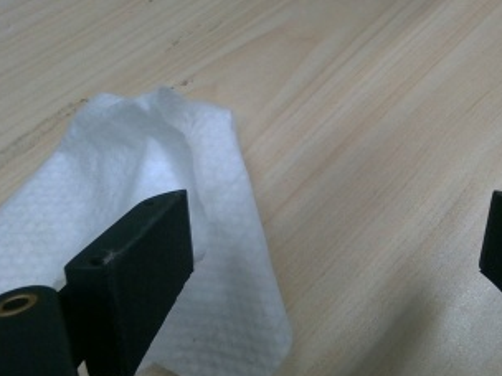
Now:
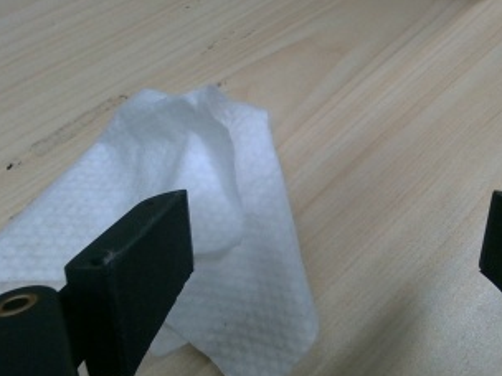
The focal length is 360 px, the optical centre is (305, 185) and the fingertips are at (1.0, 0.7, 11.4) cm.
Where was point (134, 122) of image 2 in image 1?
[91, 130]
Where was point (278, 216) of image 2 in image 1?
[245, 224]
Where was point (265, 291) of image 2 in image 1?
[234, 303]
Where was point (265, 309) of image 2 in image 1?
[235, 322]
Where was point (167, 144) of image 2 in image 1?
[126, 151]
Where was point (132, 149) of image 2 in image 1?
[92, 157]
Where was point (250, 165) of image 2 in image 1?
[212, 170]
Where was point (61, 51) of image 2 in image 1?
[18, 55]
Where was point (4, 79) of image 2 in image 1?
out of view
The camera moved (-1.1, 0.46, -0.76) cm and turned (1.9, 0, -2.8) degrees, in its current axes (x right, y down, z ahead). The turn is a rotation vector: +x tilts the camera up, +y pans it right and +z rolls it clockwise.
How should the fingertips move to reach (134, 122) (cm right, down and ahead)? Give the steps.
In image 1: (91, 130)
Lens distortion: small
Without the rotation = (91, 130) rotated by (-1.9, 0, 2.8) degrees = (95, 132)
Disparity in x = 95 - 134 = -39 px
Pixels from centre = 95 - 305 = -210 px
Depth = (focal length * move right - pixels from centre * move ahead) / disparity = (360 * (-1.1) - (-210) * (-0.76)) / (-39) = (-396 - 159.6) / (-39) = -555.6 / (-39) = 14.2 cm
Right of the camera = (x - centre x) * depth / focal length = (134 - 305) * 14.2 / 360 = -6.7 cm
Down from the camera = (y - centre y) * depth / focal length = (122 - 185) * 14.2 / 360 = -2.5 cm
From the fingertips = (right, down, depth) - fingertips = (-6.7, -2.5, 14.2) - (1.0, 0.7, 11.4) = (-7.7, -3.2, 2.8) cm
Would the fingertips close on that exact spot? no
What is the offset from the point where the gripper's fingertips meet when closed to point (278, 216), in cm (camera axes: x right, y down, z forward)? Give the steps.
In image 1: (245, 224)
Lens distortion: small
Without the rotation = (245, 224) rotated by (-1.9, 0, 2.8) degrees = (243, 233)
Disparity in x = 243 - 278 = -35 px
Pixels from centre = 243 - 305 = -62 px
Depth = (focal length * move right - pixels from centre * move ahead) / disparity = (360 * (-1.1) - (-62) * (-0.76)) / (-35) = (-396 - 47.12) / (-35) = -443.12 / (-35) = 12.7 cm
Right of the camera = (x - centre x) * depth / focal length = (278 - 305) * 12.7 / 360 = -1.0 cm
Down from the camera = (y - centre y) * depth / focal length = (216 - 185) * 12.7 / 360 = 1.1 cm
From the fingertips = (right, down, depth) - fingertips = (-1.0, 1.1, 12.7) - (1.0, 0.7, 11.4) = (-2.0, 0.4, 1.3) cm
Would the fingertips close on that exact spot? maybe
